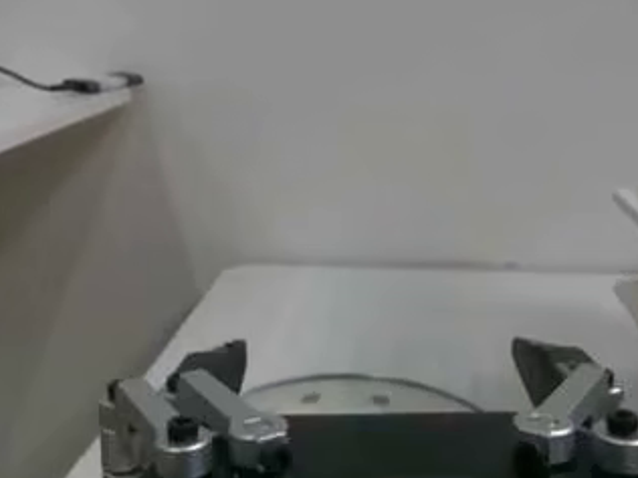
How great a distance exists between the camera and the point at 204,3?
70.5cm

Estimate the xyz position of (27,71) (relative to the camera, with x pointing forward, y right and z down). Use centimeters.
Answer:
(77.3, -33.9, -19.5)

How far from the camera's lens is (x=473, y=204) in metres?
0.718

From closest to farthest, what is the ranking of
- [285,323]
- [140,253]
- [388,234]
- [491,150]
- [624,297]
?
[624,297], [285,323], [491,150], [388,234], [140,253]

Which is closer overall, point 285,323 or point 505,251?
point 285,323

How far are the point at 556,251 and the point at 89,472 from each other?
1.658 feet

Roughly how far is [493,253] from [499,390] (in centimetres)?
23.4

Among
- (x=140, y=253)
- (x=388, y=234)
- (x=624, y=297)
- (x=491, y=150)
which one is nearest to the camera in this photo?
(x=624, y=297)

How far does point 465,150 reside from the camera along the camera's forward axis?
70.1 centimetres

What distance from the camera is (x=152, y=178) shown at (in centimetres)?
78.3

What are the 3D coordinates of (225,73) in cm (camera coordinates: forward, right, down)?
(72.6, -10.3, -18.3)

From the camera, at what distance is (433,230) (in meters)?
0.737

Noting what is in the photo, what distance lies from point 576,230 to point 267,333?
34.8 centimetres

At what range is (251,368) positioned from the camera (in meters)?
0.579

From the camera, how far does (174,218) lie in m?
0.794

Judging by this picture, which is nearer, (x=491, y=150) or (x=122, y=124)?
(x=491, y=150)

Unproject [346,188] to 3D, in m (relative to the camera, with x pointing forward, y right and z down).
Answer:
(0.741, 0.031, -0.057)

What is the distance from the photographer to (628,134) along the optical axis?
2.171 feet

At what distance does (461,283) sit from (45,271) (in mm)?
516

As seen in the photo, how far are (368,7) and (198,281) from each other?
1.241 ft

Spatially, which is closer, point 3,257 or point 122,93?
point 122,93

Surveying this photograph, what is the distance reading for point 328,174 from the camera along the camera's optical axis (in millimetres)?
740

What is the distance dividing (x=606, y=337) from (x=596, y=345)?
0.063ft
